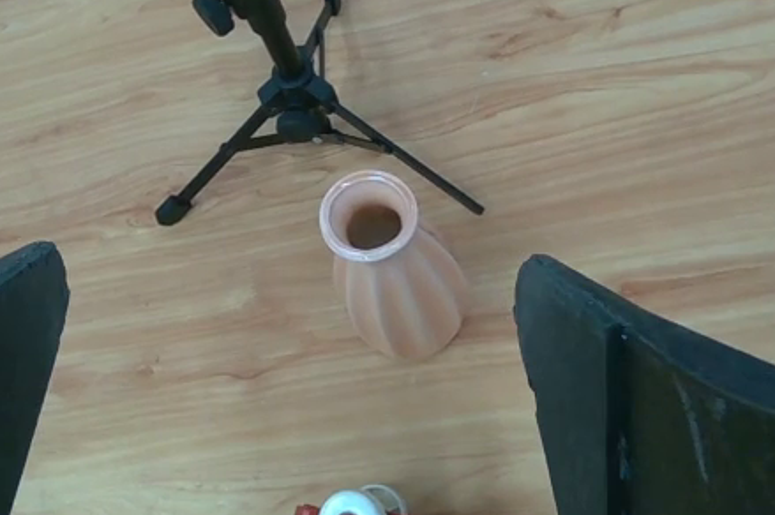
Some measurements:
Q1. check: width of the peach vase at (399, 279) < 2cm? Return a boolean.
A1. false

